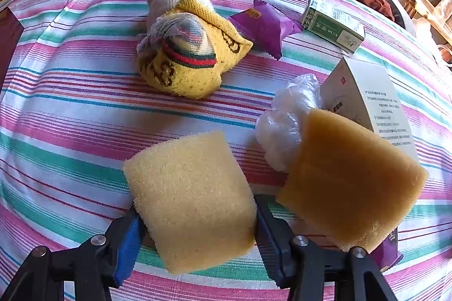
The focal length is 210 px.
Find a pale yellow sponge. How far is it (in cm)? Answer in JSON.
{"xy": [194, 203], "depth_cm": 10.2}
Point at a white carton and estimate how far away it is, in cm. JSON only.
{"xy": [358, 89], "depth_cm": 10.2}
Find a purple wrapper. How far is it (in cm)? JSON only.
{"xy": [263, 25], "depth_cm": 15.2}
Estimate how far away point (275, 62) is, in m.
0.170
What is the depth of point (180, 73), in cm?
11.9
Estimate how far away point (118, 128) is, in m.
0.146
